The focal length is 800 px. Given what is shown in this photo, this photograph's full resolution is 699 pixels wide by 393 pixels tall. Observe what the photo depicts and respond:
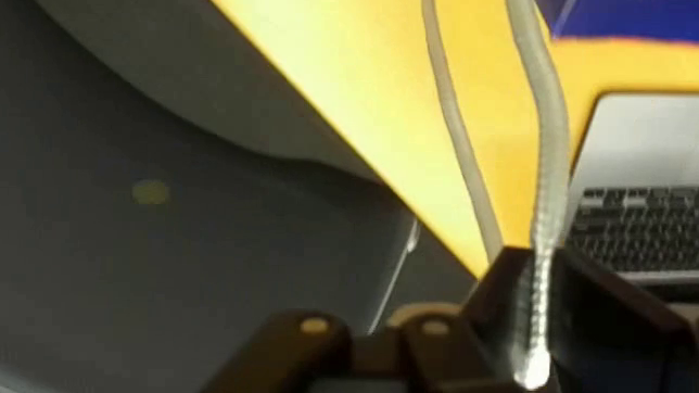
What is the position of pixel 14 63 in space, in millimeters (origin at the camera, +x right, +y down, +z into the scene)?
(-221, -88, 540)

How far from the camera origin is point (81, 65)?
1.970 feet

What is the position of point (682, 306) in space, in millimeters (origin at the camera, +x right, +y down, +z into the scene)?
(286, 95, 671)

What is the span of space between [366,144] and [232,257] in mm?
129

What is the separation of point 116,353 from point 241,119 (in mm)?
240

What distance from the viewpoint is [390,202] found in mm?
643

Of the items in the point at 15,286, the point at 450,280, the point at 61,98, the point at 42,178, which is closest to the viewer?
the point at 15,286

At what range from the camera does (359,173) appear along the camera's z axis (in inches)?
26.58

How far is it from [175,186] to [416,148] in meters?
0.183

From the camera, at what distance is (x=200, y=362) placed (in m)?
0.532

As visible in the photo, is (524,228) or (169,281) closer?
(169,281)

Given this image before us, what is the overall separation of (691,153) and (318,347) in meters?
0.570

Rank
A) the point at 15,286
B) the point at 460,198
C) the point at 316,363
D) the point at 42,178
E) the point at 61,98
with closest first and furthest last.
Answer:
the point at 316,363, the point at 15,286, the point at 42,178, the point at 61,98, the point at 460,198

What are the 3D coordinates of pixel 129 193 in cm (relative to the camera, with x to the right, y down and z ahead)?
(-15.3, -0.2, 56.8)

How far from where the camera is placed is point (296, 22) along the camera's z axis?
512 mm

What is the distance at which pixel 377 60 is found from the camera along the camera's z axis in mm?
536

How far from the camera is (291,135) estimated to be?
67.8 cm

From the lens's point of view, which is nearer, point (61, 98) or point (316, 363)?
point (316, 363)

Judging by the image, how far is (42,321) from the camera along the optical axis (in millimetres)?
470

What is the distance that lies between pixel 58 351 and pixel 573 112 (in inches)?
14.94

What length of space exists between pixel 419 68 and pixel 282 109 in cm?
15.1

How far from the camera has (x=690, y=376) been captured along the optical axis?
10.9 centimetres
